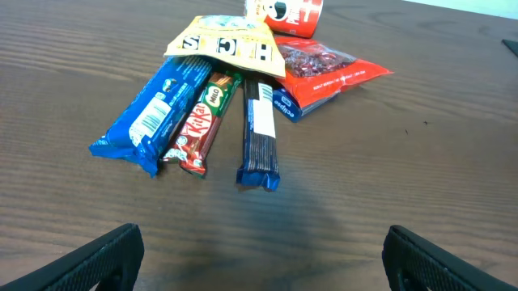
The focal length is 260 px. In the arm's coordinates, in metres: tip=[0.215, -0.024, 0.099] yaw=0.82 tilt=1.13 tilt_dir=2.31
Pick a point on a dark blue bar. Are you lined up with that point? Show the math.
Dark blue bar: at (261, 132)
Where the gripper would land if lowered straight down: below the picture
Offset right in the picture ~ 0.015 m
Offset up in the picture ~ 0.128 m
Picture right, in the arm's axes = (cos(yaw), sin(yaw)) = (cos(0.82), sin(0.82)) = (0.682, 0.731)
Picture up, in the arm's axes = (-sin(yaw), cos(yaw)) = (-0.731, 0.682)
Move = offset right * picture right + offset up * picture up = 0.015 * (0.682, 0.731) + 0.128 * (-0.731, 0.682) = (-0.083, 0.098) m
New position = tip + move = (0.215, -0.024) + (-0.083, 0.098) = (0.132, 0.074) m
Length of the move = sqrt((-0.083)**2 + 0.098**2) = 0.128 m
Lined up (within 0.02 m)? 0.128 >= 0.02, so no
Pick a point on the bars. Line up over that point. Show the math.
Bars: at (202, 121)
Where the gripper would land if lowered straight down: below the picture
Offset right in the picture ~ -0.039 m
Offset up in the picture ~ 0.132 m
Picture right, in the arm's axes = (cos(yaw), sin(yaw)) = (cos(0.82), sin(0.82)) = (0.682, 0.731)
Picture up, in the arm's axes = (-sin(yaw), cos(yaw)) = (-0.731, 0.682)
Move = offset right * picture right + offset up * picture up = -0.039 * (0.682, 0.731) + 0.132 * (-0.731, 0.682) = (-0.123, 0.062) m
New position = tip + move = (0.215, -0.024) + (-0.123, 0.062) = (0.092, 0.038) m
Length of the move = sqrt((-0.123)**2 + 0.062**2) = 0.138 m
Lined up to begin with (within 0.02 m)? 0.138 >= 0.02, so no
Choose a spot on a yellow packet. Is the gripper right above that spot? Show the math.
Yellow packet: at (231, 40)
Where the gripper would land if lowered straight down: below the picture
Offset right in the picture ~ -0.022 m
Offset up in the picture ~ 0.211 m
Picture right, in the arm's axes = (cos(yaw), sin(yaw)) = (cos(0.82), sin(0.82)) = (0.682, 0.731)
Picture up, in the arm's axes = (-sin(yaw), cos(yaw)) = (-0.731, 0.682)
Move = offset right * picture right + offset up * picture up = -0.022 * (0.682, 0.731) + 0.211 * (-0.731, 0.682) = (-0.169, 0.128) m
New position = tip + move = (0.215, -0.024) + (-0.169, 0.128) = (0.046, 0.104) m
Length of the move = sqrt((-0.169)**2 + 0.128**2) = 0.212 m
Lined up (within 0.02 m)? 0.212 >= 0.02, so no
